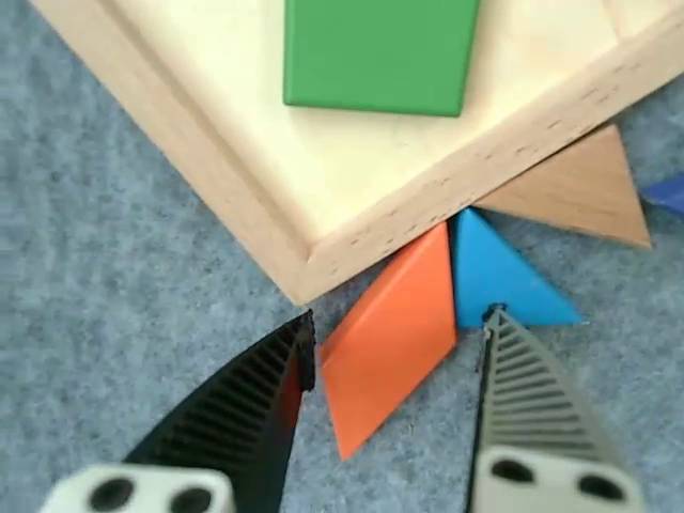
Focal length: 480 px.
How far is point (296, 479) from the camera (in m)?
0.149
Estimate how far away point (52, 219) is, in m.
0.109
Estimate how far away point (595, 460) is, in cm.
7.6
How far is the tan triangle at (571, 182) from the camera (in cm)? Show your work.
Physical size ~ 2.0 cm
Edge pixels: (562, 228), (581, 138)
Apparent size = sqrt((581 - 562)**2 + (228 - 138)**2) = 92 px
Depth = focal length * physical size / apparent size = 480 * 2.0 / 92 = 10.4 cm
